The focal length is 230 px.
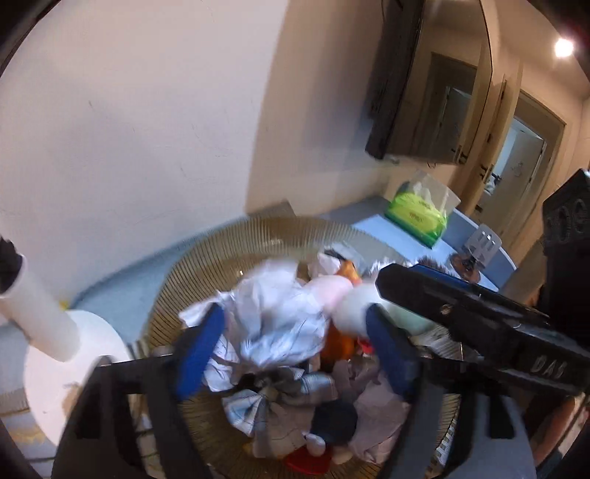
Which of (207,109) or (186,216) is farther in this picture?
(186,216)

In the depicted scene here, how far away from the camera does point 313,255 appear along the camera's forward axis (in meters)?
0.249

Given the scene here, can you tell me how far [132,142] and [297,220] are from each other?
190mm

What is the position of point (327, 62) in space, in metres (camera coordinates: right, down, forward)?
(0.044, -0.231, 0.213)

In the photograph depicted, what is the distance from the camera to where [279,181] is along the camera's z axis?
0.303 m

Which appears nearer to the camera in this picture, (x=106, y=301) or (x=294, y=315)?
(x=294, y=315)

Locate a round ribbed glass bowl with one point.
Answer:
[212,264]

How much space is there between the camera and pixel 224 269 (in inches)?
7.84

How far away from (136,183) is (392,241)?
0.419 meters

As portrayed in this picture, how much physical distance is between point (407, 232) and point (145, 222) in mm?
479

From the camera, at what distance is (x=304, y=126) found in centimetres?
26.6

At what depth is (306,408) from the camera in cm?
12.6

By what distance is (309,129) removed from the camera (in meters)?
0.275

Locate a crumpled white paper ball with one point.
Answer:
(280,317)

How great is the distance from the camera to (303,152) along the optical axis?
11.68 inches

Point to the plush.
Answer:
(354, 302)

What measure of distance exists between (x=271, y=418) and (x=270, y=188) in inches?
10.43

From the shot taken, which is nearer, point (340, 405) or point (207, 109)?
point (340, 405)

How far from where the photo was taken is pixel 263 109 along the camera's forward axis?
215mm

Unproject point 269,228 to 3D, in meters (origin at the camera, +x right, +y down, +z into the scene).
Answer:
(-0.024, -0.018, 0.239)
